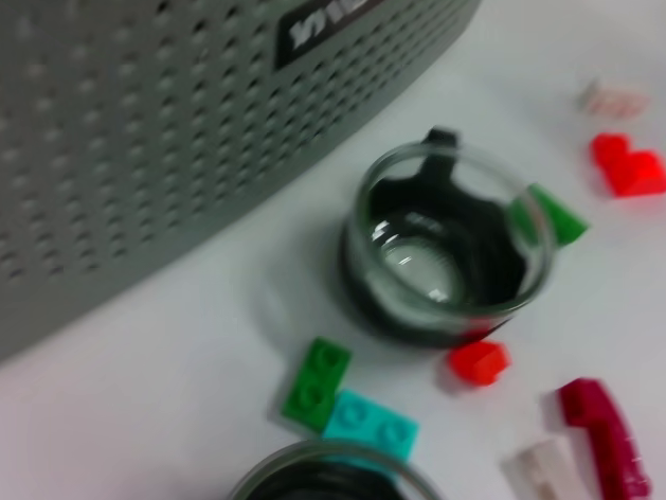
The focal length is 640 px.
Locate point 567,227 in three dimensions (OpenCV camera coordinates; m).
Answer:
(0.105, -0.010, 0.293)

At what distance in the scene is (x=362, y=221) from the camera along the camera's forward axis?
236 millimetres

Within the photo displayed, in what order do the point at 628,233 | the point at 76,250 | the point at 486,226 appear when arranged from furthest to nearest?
the point at 628,233, the point at 486,226, the point at 76,250

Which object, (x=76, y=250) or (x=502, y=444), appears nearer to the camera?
(x=76, y=250)

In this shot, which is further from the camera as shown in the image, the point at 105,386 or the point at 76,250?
the point at 105,386

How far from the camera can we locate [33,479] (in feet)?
0.694

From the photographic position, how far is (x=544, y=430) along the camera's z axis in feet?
0.843

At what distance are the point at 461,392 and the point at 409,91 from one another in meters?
0.159

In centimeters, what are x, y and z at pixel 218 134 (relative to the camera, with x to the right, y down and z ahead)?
(-3.5, -3.6, 19.9)

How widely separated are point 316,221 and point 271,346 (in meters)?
0.062

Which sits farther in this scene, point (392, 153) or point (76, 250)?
point (392, 153)

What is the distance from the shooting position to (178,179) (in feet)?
0.664

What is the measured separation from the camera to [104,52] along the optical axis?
14.1cm

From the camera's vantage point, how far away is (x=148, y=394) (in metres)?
0.232

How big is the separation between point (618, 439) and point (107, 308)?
0.202 meters

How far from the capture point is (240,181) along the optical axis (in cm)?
23.5

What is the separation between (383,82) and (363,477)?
162 millimetres

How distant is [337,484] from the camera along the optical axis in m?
0.200

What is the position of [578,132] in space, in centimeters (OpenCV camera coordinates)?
(13.0, -6.2, 34.6)

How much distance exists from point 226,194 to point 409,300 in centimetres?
7.6

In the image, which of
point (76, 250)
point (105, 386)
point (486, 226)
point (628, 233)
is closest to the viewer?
point (76, 250)

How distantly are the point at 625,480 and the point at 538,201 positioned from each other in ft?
0.389

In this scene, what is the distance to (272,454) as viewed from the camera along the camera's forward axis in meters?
0.227
